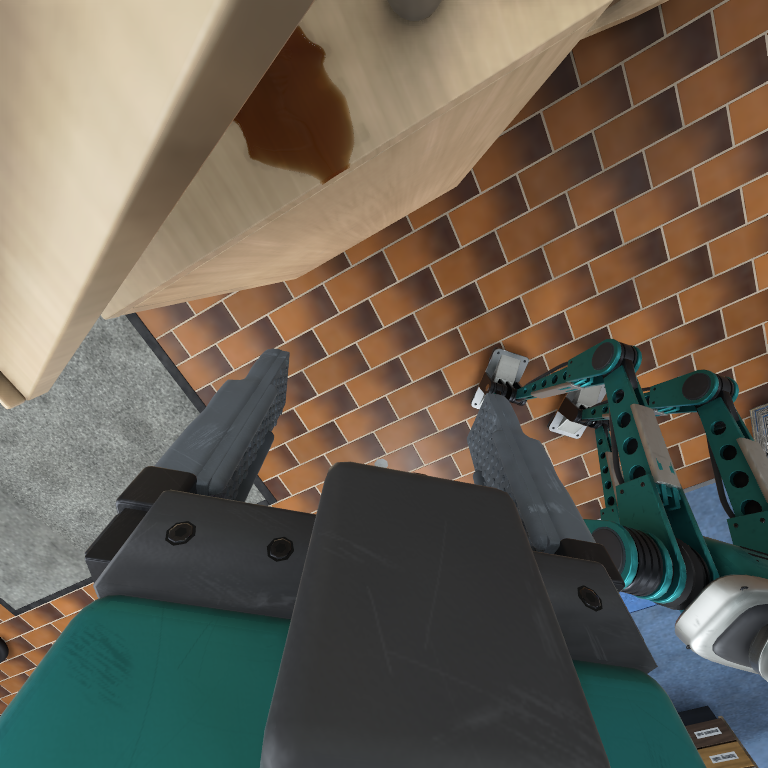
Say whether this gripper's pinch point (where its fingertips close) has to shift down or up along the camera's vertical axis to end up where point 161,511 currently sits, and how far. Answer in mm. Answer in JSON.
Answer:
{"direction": "down", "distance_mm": 17}

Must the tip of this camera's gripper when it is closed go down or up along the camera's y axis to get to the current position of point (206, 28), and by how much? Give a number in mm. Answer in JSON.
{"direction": "up", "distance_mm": 60}

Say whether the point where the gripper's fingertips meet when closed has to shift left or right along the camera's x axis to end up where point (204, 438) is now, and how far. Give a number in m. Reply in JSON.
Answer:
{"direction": "left", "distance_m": 0.049}

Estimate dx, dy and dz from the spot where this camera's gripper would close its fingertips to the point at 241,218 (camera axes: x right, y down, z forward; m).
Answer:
(-0.123, -0.149, 0.139)

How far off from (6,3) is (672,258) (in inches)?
51.48

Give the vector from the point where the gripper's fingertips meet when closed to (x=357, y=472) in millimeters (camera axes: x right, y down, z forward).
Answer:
(-4, 7, -105)

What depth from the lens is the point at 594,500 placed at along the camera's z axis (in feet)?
4.159

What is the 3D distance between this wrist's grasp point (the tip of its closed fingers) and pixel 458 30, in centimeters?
28.3

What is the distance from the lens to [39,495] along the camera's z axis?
1.346 metres

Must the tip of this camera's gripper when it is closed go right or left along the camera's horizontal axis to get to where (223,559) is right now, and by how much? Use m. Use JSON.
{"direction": "left", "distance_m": 0.028}

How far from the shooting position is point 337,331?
108.4 centimetres

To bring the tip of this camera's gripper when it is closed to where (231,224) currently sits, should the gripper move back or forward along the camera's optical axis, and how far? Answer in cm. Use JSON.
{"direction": "forward", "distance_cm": 14.1}

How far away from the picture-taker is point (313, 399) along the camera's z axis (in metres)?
1.167

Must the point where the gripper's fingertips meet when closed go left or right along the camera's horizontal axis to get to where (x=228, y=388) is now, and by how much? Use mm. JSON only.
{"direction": "left", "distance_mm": 52}

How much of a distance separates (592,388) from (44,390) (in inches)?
48.60

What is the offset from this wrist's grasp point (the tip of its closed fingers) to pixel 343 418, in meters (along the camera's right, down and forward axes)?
(-0.140, 0.113, 1.030)

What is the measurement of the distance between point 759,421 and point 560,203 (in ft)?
3.160

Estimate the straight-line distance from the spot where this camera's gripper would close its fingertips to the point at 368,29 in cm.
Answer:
28.1

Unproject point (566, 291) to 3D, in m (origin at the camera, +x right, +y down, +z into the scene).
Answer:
(0.540, -0.274, 1.019)

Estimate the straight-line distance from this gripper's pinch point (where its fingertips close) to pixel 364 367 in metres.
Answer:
0.968
